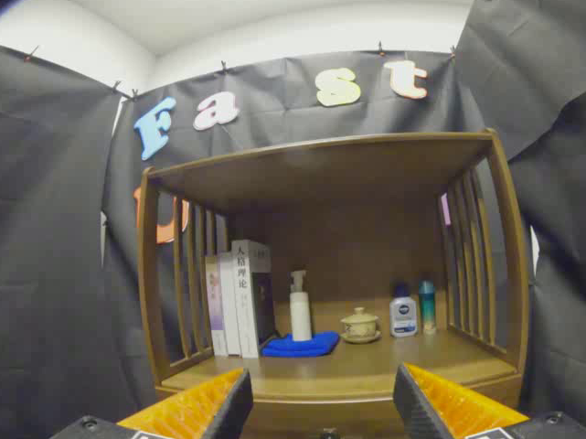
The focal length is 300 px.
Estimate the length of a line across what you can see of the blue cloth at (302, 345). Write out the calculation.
Real size ≈ 15.6 cm
Opposite edges: (263, 349), (338, 342)
Apparent size = √((338 - 263)² + (349 - 342)²) = 75 px
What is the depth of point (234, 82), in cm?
116.1
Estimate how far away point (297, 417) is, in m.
0.332
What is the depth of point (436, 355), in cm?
47.6
